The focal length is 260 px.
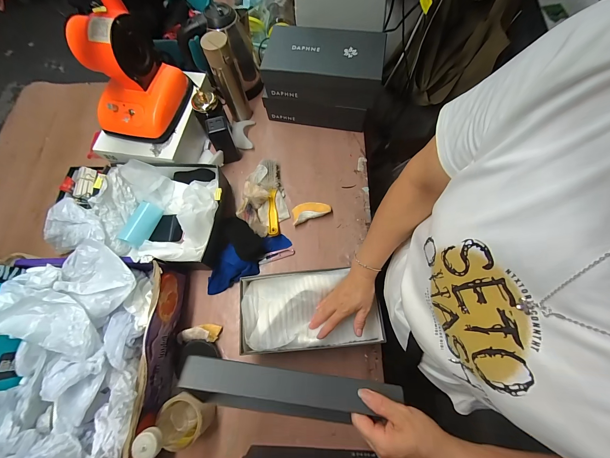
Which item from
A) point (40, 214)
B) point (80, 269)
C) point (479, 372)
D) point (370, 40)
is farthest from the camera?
point (40, 214)

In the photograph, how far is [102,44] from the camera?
0.517 metres

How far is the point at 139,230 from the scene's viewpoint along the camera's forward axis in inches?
24.49

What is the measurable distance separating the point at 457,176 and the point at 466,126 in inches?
2.08

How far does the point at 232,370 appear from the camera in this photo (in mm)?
354

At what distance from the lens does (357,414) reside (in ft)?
1.095

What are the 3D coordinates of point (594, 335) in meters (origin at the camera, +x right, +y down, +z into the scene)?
(0.189, 0.070, 0.169)

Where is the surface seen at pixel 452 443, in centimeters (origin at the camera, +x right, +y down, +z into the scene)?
(17.6, 25.6, 30.7)

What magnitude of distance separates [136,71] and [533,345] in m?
0.804

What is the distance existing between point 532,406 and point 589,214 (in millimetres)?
155

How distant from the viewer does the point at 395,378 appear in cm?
59.1

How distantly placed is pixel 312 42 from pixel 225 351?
2.529ft

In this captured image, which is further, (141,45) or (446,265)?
(141,45)

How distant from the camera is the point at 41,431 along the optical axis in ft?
1.599

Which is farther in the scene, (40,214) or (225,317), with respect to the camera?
(40,214)

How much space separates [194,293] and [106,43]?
56.0 cm

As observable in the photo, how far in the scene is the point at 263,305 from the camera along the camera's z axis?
1.793 feet

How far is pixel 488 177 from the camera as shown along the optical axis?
0.229 metres

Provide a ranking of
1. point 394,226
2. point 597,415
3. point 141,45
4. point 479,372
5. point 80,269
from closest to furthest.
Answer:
point 597,415 < point 479,372 < point 394,226 < point 80,269 < point 141,45

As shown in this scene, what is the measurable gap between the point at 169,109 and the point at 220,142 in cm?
13.6

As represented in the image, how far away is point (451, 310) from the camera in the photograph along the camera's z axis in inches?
10.88

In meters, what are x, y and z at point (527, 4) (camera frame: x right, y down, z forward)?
(0.555, -0.558, 0.644)

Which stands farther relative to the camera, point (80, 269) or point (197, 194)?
point (197, 194)
